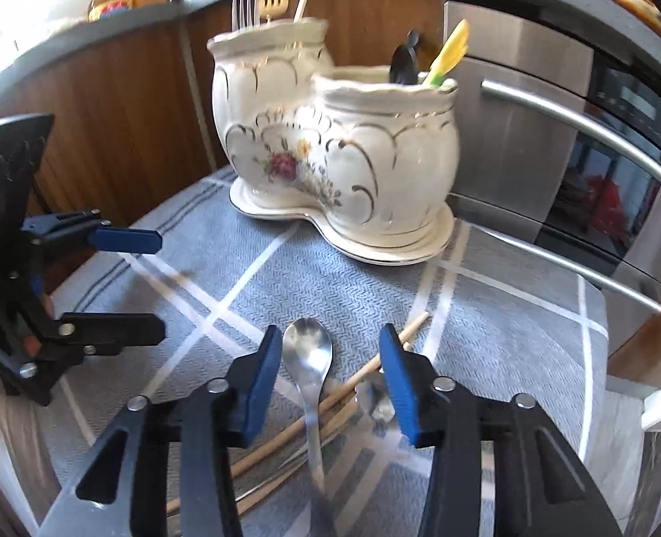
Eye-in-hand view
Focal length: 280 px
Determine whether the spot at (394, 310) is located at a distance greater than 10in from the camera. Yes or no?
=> no
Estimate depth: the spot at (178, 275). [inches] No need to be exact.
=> 8in
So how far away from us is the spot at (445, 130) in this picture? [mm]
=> 121mm
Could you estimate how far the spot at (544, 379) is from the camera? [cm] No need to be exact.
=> 12cm
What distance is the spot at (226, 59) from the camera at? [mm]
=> 126mm
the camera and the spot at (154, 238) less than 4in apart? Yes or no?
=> no
